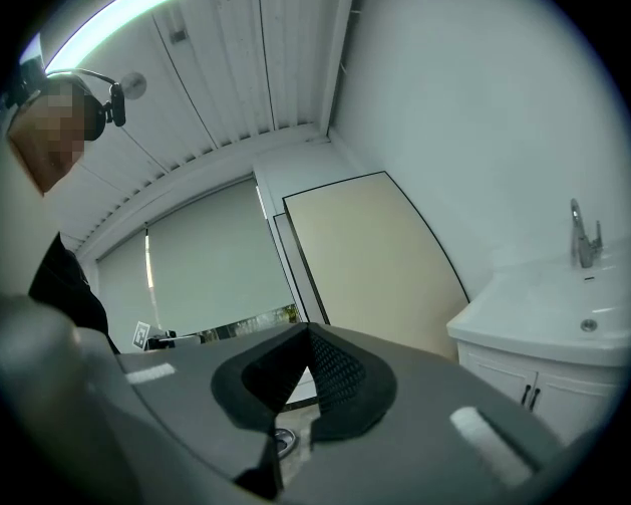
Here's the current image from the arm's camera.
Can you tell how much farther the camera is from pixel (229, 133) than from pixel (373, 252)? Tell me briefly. Estimated 0.408 metres.
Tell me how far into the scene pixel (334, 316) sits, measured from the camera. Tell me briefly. Approximately 0.769 metres.
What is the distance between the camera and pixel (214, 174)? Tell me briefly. I'd estimate 1.514 metres.
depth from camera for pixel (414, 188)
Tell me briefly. Roughly 0.966 metres from the viewpoint.
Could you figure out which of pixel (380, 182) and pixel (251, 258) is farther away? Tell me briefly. Probably pixel (251, 258).
